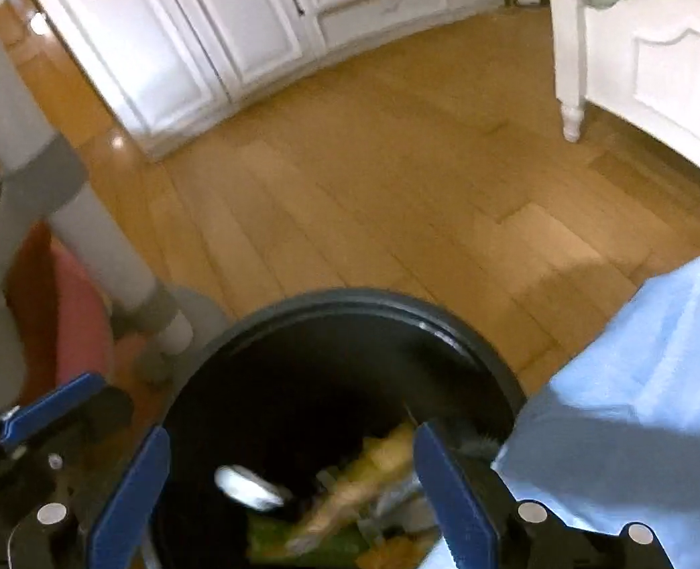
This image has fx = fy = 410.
Question: Is the spot at (489, 284) farther from the camera than the spot at (532, 383), or is it the other way around? Use a full sentence.
Answer: Seen from the camera, of the spot at (489, 284) and the spot at (532, 383) the further one is the spot at (489, 284).

Question: What's the length of the vector from the spot at (525, 115) to the spot at (532, 383)? Use a full sentence.
Answer: The vector from the spot at (525, 115) to the spot at (532, 383) has a length of 90.1 cm.

Question: Estimate the camera's range to the spot at (17, 368). Use a full sentence.
Answer: The distance between the lens and the spot at (17, 368) is 37.9 cm.

Question: Measured from the camera, is the spot at (220, 403) farther than the spot at (254, 224)?
Answer: No

